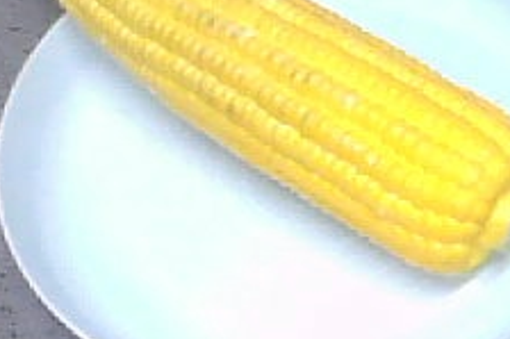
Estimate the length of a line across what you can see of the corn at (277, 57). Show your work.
Real span: about 4.6 cm
Edge pixels: (226, 146), (311, 1)
Span in pixels = sqrt((311 - 226)^2 + (146 - 1)^2) = 168 px
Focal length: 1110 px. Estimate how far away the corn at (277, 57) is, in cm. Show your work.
Depth = focal length * real span / span in pixels = 1110 * 4.6 / 168 = 30.4 cm
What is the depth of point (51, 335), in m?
0.314
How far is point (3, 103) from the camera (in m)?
0.362
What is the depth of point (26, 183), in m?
0.323
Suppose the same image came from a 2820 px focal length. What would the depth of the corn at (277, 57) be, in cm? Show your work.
Depth = focal length * real span / span in pixels = 2820 * 4.6 / 168 = 77.2 cm
